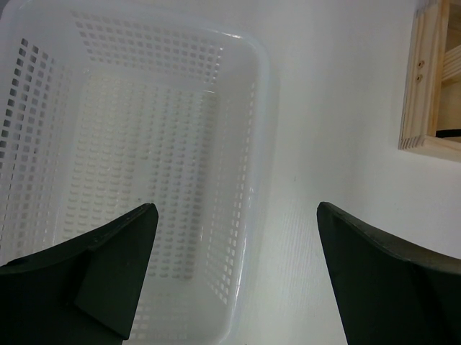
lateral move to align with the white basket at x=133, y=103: 5 inches to the left.
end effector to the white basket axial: 9 inches.
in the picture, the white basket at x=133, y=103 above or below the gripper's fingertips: Above.
